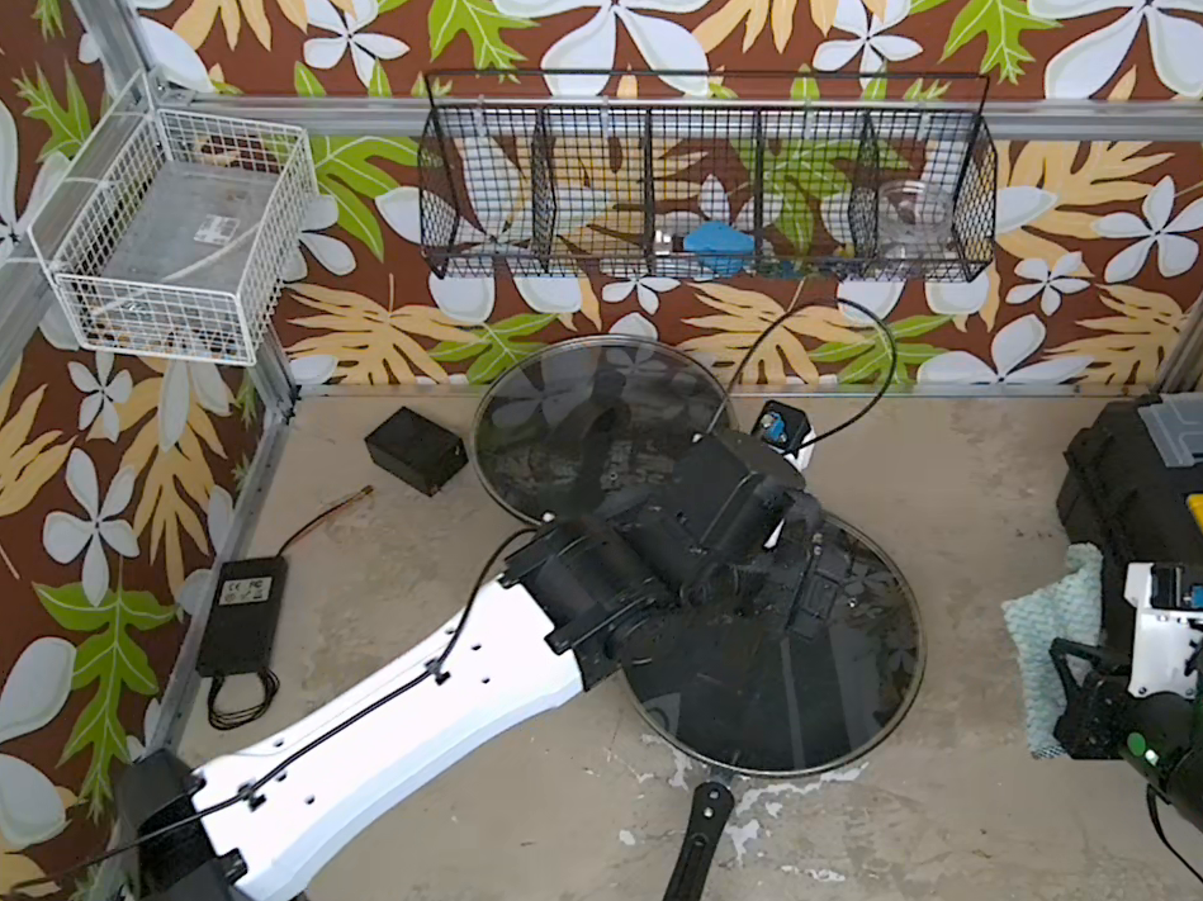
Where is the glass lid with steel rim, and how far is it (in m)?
(729, 682), 0.777 m
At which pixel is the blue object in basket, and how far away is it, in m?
(716, 243), 0.959 m
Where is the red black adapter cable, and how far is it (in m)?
(221, 722), 0.927 m
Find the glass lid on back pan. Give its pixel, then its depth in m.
(579, 435), 0.954 m
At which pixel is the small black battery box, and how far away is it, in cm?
(412, 447), 113.1 cm
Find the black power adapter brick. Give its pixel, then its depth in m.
(240, 632), 0.985 m
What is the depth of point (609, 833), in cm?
87.1
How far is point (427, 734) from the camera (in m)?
0.436
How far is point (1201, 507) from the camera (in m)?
0.891
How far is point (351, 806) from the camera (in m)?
0.424
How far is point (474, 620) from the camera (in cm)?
47.3
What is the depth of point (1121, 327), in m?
1.201
